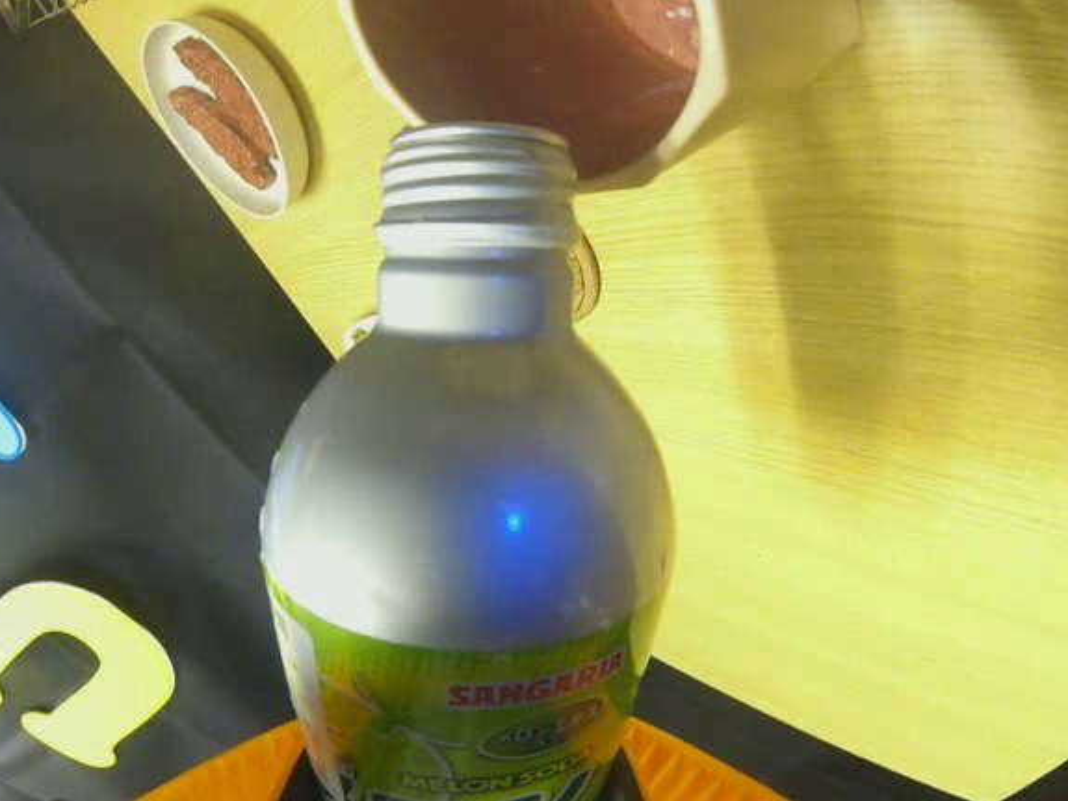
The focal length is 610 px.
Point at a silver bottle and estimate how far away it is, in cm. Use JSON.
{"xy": [467, 502], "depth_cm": 7.2}
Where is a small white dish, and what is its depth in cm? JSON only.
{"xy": [160, 65], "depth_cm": 29.5}
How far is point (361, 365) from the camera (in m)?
0.083
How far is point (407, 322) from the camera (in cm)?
8.1
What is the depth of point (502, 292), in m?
0.076
